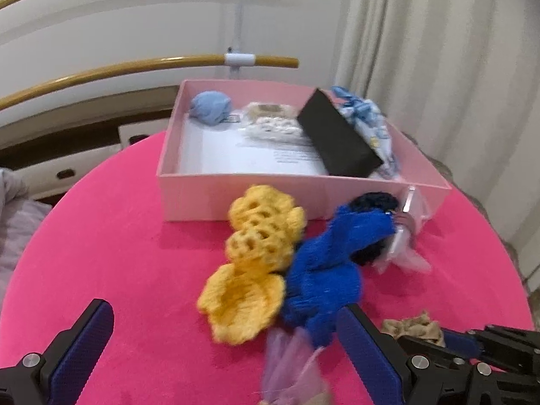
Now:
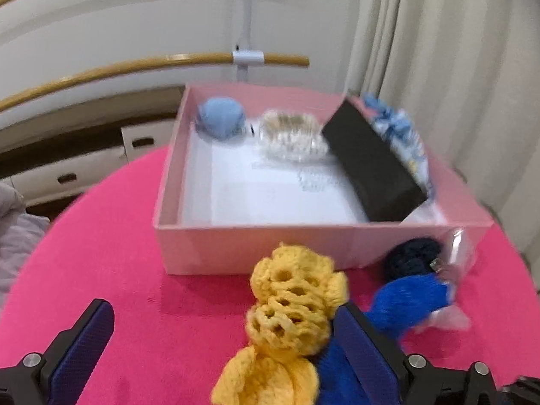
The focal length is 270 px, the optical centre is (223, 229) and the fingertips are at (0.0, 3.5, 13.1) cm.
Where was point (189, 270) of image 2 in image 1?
[184, 214]
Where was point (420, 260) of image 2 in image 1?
[373, 208]
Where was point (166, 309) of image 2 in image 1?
[165, 245]
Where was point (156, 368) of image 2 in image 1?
[155, 288]
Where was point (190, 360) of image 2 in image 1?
[183, 279]
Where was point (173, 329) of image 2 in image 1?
[170, 259]
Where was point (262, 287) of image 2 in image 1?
[237, 216]
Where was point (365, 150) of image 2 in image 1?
[331, 128]
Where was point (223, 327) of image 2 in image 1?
[210, 256]
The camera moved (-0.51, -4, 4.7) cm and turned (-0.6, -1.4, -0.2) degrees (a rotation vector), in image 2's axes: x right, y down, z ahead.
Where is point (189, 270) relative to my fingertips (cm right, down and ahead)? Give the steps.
Match in image 1: (184, 214)
Lens distortion: small
With the camera's turn undone = (184, 214) rotated by (0.6, 1.4, 0.2) degrees = (191, 211)
Disparity in y = 211 - 270 = -59 px
Pixels from centre = 211 - 229 = -18 px
Depth = (focal length · move down - pixels from centre · move ahead) / disparity = (270 · (-4) - (-18) · 4.7) / (-59) = (-1080 - (-84.6)) / (-59) = -995.4 / (-59) = 16.9 cm
Right of the camera = (x - centre x) · depth / focal length = (189 - 223) · 16.9 / 270 = -2.1 cm
Down from the camera = (y - centre y) · depth / focal length = (270 - 229) · 16.9 / 270 = 2.6 cm
Offset = (right, down, depth) - fingertips = (-2.1, 2.6, 16.9) - (0.0, 3.5, 13.1) = (-2.1, -0.9, 3.8) cm
Between the fingers? no
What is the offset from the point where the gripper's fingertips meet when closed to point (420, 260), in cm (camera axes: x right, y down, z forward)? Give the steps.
Match in image 1: (373, 208)
Lens distortion: too large to triangulate
Depth by eye ≈ 14.9 cm
Right of the camera ≈ 13.6 cm
Down from the camera ≈ 2.1 cm
Offset = (right, down, depth) - fingertips = (13.6, 2.1, 14.9) - (0.0, 3.5, 13.1) = (13.6, -1.4, 1.8) cm
Between the fingers? no
